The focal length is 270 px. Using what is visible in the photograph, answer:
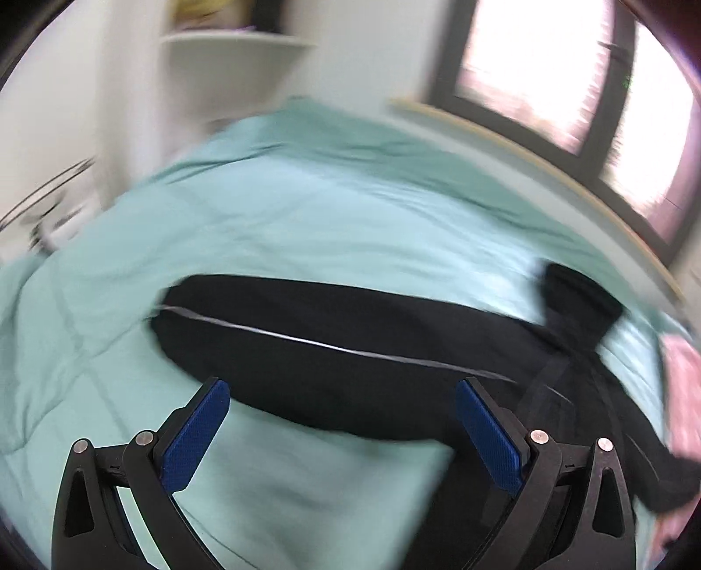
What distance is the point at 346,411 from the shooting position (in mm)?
254

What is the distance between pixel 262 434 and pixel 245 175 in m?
0.562

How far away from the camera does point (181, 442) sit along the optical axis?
6.5 centimetres

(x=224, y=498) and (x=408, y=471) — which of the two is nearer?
(x=224, y=498)

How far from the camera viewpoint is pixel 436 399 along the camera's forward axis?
10.40 inches

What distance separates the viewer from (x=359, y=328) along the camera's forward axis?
31.9 cm

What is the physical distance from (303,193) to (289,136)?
1.124 ft

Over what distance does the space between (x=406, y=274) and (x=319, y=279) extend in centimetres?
14.4

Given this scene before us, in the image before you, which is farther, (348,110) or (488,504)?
(348,110)

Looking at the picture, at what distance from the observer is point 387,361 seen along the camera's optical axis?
294 millimetres

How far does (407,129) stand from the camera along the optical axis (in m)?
0.708

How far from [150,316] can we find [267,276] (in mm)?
174

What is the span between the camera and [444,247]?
1.640 ft

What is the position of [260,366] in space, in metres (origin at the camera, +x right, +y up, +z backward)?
(-0.089, -0.071, -0.268)

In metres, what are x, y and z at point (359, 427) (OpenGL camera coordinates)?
(0.013, -0.129, -0.251)

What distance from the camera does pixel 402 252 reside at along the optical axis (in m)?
0.464
